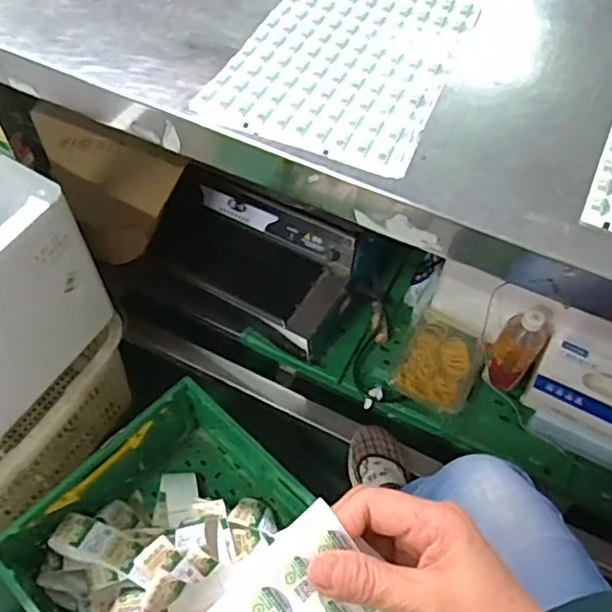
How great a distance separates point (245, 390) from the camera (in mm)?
1082

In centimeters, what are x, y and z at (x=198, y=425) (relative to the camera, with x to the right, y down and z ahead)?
(-21.0, 23.3, 118.9)

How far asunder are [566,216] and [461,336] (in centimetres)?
59.2

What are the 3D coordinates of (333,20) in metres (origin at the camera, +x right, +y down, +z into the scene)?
(0.030, -0.306, 0.645)

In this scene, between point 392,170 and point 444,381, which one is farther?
point 444,381

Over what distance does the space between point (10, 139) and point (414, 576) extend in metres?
0.76

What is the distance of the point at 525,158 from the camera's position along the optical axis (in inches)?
21.37

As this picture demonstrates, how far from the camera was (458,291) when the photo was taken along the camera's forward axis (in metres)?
1.01

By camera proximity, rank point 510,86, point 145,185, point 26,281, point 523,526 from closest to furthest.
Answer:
point 523,526
point 510,86
point 26,281
point 145,185

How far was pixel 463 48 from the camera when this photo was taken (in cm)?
61.6

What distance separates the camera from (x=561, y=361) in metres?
0.96

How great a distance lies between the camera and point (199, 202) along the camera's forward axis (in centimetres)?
116.0

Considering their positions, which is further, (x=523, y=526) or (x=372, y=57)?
(x=372, y=57)

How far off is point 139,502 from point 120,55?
821 millimetres

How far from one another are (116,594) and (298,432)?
0.42m

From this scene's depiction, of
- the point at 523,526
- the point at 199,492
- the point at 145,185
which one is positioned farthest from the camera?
the point at 199,492

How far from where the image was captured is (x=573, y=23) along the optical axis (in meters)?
0.66

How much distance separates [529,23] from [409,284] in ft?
1.93

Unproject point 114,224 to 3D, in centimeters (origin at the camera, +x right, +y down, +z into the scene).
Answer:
(-31.5, -13.4, 99.5)

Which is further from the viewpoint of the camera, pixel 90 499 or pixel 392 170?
pixel 90 499

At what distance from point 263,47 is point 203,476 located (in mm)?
824

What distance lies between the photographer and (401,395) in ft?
3.35

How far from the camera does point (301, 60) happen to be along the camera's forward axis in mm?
606
